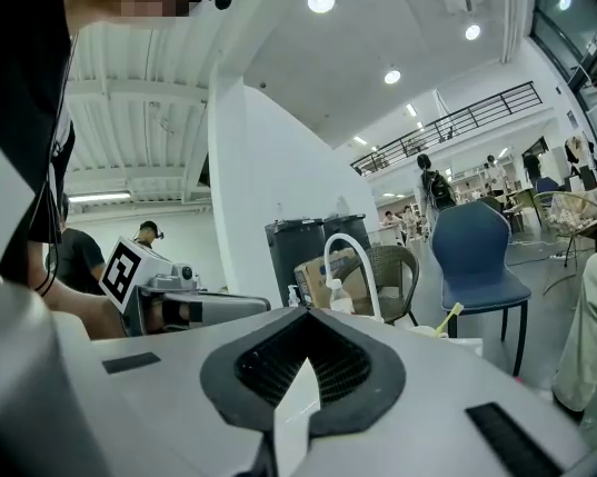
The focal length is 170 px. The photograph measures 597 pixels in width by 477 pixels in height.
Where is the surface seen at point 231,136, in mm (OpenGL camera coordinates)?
(-450, 668, -965)

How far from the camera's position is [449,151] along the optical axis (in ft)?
11.363

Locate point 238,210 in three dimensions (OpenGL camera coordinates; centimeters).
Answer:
(-34.5, 15.6, -93.0)

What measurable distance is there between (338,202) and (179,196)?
3692mm

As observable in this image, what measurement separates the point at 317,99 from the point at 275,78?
1.526 metres

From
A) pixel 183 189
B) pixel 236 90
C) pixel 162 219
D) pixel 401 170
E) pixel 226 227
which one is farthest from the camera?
pixel 401 170

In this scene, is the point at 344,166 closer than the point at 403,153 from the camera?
Yes

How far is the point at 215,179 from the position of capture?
0.940 meters

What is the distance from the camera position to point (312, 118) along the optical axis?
5153 millimetres

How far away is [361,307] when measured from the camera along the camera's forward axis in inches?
36.70

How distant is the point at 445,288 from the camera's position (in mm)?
671

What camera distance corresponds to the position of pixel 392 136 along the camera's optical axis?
4.961 m

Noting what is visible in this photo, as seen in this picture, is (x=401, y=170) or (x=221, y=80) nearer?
(x=221, y=80)

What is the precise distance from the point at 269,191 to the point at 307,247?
0.858 meters

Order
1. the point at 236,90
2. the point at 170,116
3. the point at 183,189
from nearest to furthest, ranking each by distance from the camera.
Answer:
the point at 236,90
the point at 170,116
the point at 183,189

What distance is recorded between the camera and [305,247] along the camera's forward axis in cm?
143.1

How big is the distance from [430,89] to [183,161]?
720.9cm

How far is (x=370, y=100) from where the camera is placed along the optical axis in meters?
4.253

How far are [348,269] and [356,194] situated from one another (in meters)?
2.946

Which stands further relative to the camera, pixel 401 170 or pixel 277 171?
pixel 401 170

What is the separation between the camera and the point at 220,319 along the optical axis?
0.158 meters

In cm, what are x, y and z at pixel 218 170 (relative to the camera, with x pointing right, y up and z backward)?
(-47.0, 38.7, -88.7)

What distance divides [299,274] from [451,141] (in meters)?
5.743
